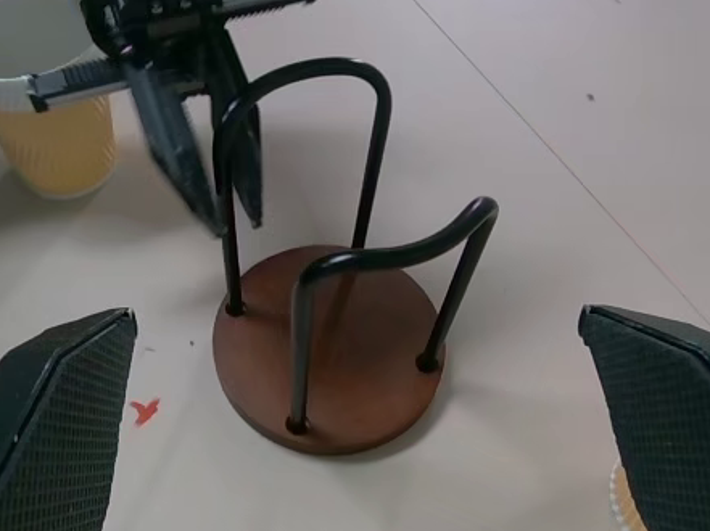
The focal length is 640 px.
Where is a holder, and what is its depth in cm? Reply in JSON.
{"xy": [305, 322], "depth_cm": 19.8}
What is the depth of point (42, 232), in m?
0.33
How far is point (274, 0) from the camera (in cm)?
23.8
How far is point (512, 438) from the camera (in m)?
0.28
